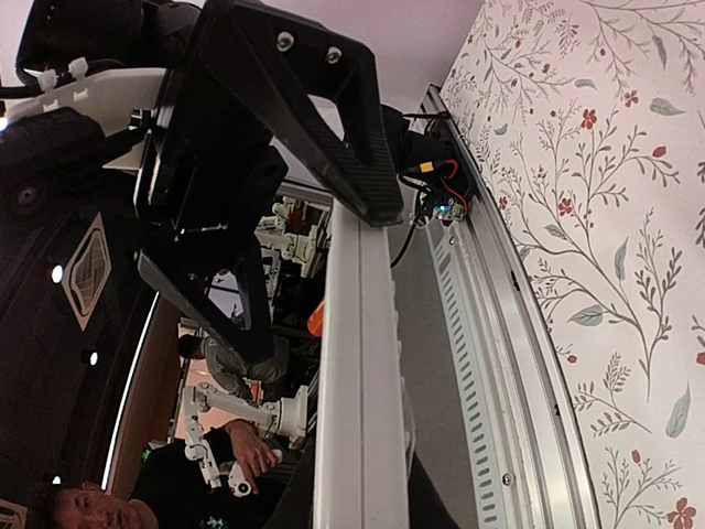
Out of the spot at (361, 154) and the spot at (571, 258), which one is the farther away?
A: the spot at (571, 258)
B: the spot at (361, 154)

A

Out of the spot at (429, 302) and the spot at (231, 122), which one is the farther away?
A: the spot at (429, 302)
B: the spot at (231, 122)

A

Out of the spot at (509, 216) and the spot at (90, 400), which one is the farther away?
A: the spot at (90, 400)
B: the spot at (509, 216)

A

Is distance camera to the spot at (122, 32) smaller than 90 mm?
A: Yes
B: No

B

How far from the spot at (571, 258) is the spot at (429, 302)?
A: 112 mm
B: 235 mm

B

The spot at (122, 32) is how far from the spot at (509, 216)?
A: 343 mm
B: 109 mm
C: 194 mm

A

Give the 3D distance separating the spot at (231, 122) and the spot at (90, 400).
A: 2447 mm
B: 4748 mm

B

